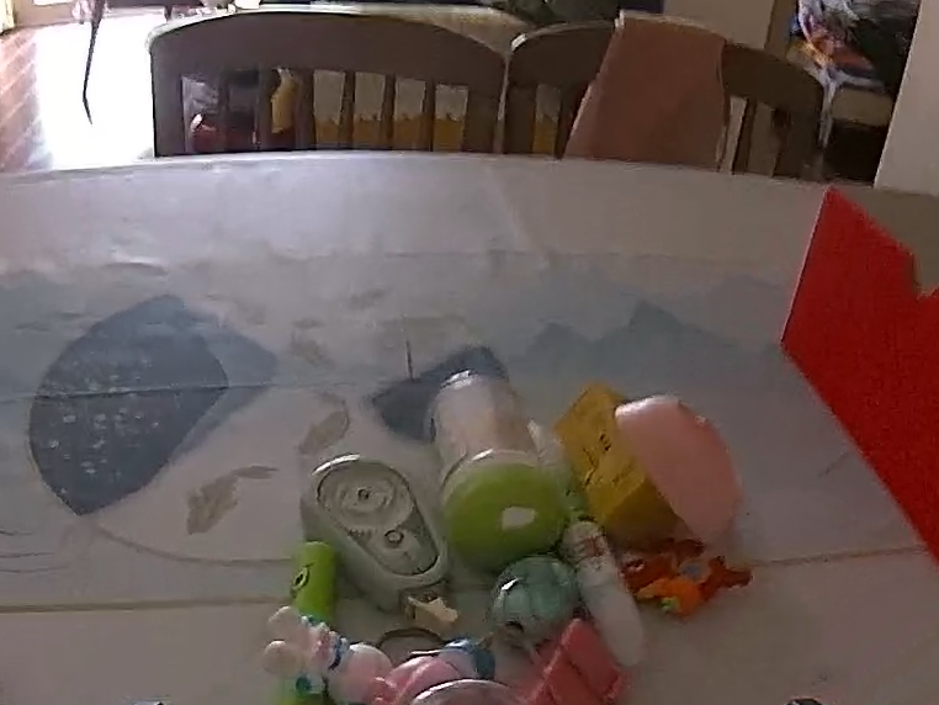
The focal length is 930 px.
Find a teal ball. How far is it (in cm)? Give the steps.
Pixel: (535, 600)
Opposite edges: (499, 580), (572, 616)
Apparent size = √((572 - 499)² + (616 - 580)²) = 81 px
Actual size ≈ 3.0 cm
Depth = focal length × actual size / apparent size = 930 × 3.0 / 81 = 34.4 cm
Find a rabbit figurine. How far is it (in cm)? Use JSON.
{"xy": [323, 668], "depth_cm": 28.8}
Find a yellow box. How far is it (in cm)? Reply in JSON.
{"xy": [600, 459], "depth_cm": 38.6}
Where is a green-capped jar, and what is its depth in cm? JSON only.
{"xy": [495, 471], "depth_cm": 34.8}
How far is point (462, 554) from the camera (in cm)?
35.3
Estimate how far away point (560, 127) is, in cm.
116.0
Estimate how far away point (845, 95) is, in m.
3.122
